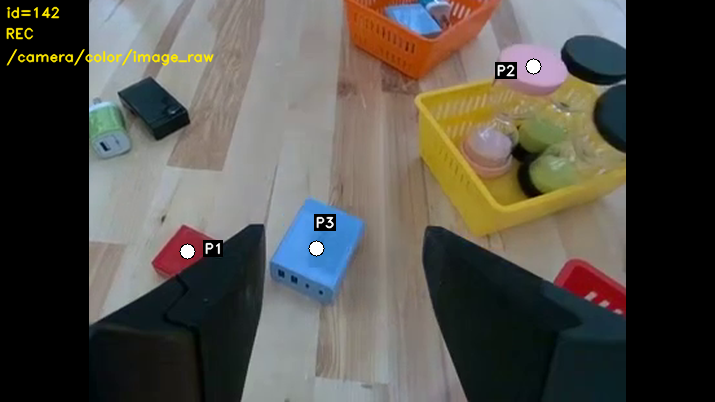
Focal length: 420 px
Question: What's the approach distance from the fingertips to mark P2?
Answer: approx. 186 mm

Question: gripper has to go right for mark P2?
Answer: yes

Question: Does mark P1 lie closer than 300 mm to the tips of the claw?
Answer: yes

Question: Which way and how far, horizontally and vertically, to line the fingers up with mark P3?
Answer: 4 mm left, 85 mm down

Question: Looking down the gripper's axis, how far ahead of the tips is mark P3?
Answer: approx. 139 mm

